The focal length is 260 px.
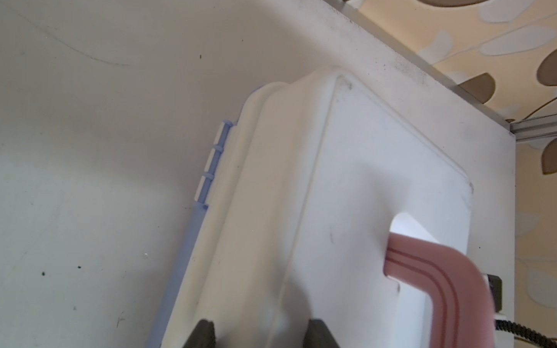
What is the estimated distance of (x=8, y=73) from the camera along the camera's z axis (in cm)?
14.7

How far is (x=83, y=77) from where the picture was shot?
16.7cm

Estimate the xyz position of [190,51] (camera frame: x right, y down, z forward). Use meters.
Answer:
(-0.072, -0.093, 0.210)

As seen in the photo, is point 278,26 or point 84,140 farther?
point 278,26

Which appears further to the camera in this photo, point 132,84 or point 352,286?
point 132,84

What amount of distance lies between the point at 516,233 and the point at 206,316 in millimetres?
714

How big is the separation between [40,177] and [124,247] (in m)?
0.064

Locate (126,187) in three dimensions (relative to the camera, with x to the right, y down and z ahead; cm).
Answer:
(-10.8, 0.9, 17.4)

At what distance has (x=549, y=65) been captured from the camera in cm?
41.8

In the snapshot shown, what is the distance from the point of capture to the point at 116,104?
0.176 m

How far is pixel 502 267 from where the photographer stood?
1.604 ft

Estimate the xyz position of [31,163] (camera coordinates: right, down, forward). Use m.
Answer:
(-0.152, -0.006, 0.148)

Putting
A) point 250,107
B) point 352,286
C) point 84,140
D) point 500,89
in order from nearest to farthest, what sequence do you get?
point 352,286 → point 250,107 → point 84,140 → point 500,89

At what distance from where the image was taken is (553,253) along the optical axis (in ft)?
1.721

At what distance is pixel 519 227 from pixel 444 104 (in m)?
0.354

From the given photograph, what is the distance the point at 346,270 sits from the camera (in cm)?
9.7

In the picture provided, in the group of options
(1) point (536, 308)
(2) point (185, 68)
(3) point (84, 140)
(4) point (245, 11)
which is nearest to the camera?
(3) point (84, 140)

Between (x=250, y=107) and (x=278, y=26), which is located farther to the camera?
(x=278, y=26)

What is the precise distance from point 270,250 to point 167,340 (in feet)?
0.228

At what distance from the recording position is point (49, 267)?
0.147 m

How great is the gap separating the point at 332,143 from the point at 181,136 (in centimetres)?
14.0

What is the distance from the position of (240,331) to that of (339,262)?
4.2 centimetres

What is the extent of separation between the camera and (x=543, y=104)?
0.512 meters
